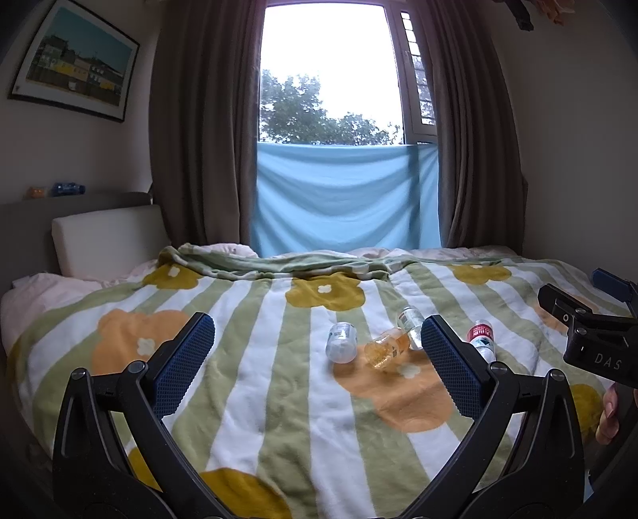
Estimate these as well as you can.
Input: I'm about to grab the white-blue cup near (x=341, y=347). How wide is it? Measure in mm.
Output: approximately 59 mm
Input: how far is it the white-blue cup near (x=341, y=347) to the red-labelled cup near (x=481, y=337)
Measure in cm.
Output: approximately 27.3 cm
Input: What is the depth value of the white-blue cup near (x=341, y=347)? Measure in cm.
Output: approximately 43.6 cm
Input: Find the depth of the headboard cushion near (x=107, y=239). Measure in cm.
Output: approximately 67.8 cm
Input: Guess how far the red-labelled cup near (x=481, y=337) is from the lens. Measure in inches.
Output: approximately 14.4 in
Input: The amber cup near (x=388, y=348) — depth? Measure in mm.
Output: approximately 411 mm
